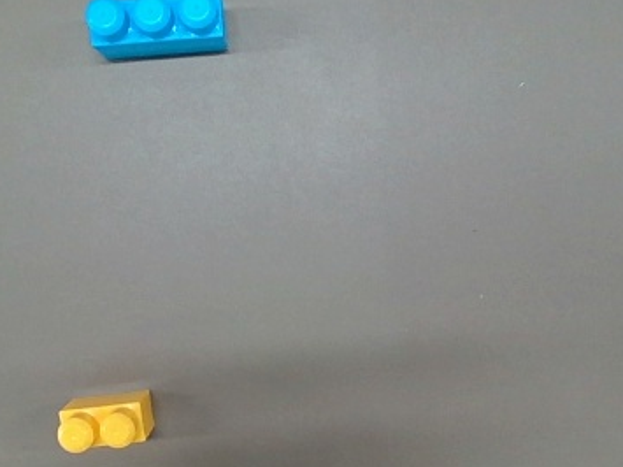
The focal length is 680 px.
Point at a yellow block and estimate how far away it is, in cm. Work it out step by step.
Pixel: (118, 422)
Opposite edges: (58, 427), (152, 416)
Apparent size = sqrt((152 - 58)^2 + (427 - 416)^2) = 95 px
Physical size: about 6.9 cm
Depth = focal length * physical size / apparent size = 680 * 6.9 / 95 = 49.4 cm
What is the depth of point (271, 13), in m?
0.51
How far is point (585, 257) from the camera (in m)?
0.54
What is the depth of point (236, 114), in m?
0.52
